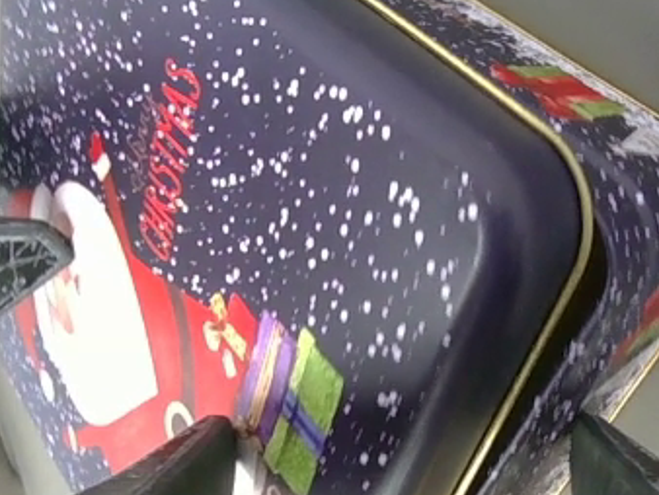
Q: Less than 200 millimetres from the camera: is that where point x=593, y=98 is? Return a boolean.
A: true
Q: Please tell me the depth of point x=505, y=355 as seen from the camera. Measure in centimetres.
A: Looks like 10.0 centimetres.
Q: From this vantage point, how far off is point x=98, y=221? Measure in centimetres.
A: 18.4 centimetres, roughly.
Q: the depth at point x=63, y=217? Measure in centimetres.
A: It's about 20.0 centimetres away.
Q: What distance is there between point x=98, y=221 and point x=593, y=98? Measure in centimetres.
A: The distance is about 11.4 centimetres.
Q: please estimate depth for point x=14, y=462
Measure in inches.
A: It's roughly 17.4 inches from the lens.
